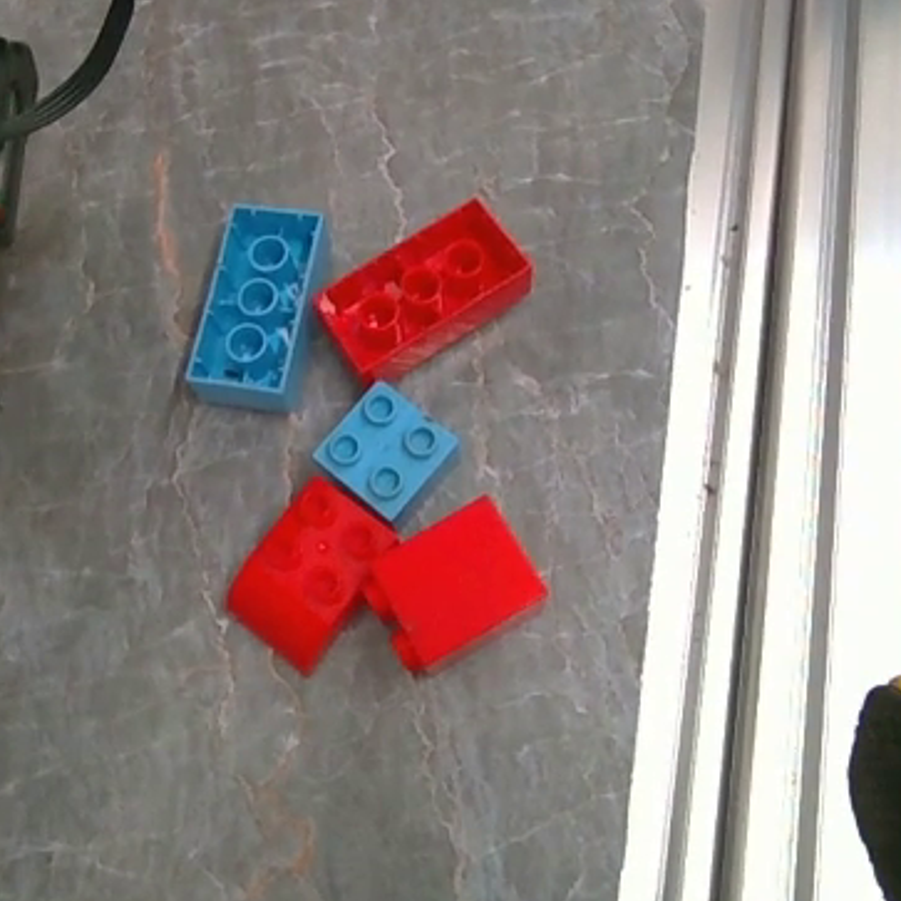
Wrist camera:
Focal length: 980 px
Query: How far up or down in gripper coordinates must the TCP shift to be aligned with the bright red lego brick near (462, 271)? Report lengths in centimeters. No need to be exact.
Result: Down: 4 cm
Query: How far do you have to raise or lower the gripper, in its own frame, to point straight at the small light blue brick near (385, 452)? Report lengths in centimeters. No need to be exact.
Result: Down: 8 cm
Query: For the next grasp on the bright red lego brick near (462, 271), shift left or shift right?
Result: Right
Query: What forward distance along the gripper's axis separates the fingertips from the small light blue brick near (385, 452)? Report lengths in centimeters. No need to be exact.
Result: 18 cm
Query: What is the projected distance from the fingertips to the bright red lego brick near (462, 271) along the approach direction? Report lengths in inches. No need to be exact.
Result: 9 in
